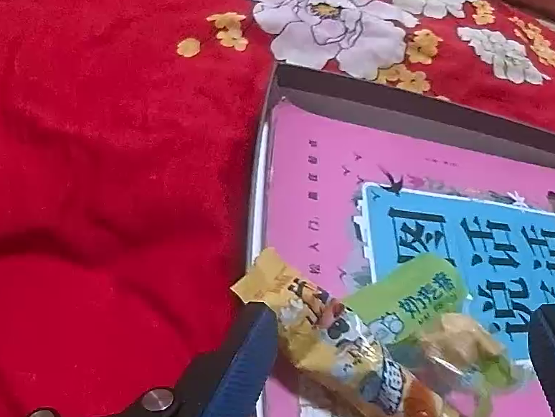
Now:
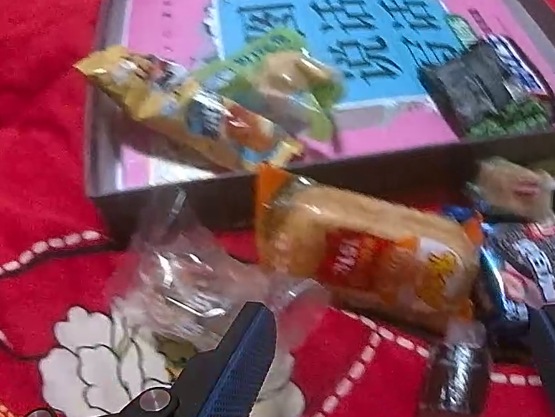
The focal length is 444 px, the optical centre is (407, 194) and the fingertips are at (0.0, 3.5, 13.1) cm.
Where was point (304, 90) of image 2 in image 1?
[476, 367]
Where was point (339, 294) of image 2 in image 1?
out of view
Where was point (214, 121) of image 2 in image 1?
[393, 400]
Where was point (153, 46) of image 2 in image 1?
[300, 241]
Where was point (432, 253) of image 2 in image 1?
out of view
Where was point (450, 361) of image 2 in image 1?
out of view
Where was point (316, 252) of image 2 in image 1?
out of view
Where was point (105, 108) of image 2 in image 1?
[262, 346]
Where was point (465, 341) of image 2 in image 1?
out of view
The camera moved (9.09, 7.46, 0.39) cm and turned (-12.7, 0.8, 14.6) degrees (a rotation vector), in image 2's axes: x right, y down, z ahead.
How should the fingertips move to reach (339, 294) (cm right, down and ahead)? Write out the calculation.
Match in image 1: out of view, so can't triangulate
Estimated depth ≈ 17.3 cm
Right of the camera = (x - centre x) * depth / focal length = (339 - 407) * 17.3 / 444 = -2.6 cm
Down from the camera = (y - centre y) * depth / focal length = (294 - 194) * 17.3 / 444 = 3.9 cm
From the fingertips = (right, down, depth) - fingertips = (-2.6, 3.9, 17.3) - (0.0, 3.5, 13.1) = (-2.6, 0.4, 4.2) cm
Between the fingers? no
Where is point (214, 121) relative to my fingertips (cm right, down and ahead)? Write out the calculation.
Match in image 1: (393, 400)
Lens distortion: too large to triangulate
Estimated depth ≈ 17.6 cm
Right of the camera ≈ -8.3 cm
Down from the camera ≈ -3.1 cm
From the fingertips = (right, down, depth) - fingertips = (-8.3, -3.1, 17.6) - (0.0, 3.5, 13.1) = (-8.3, -6.6, 4.5) cm
Between the fingers? no
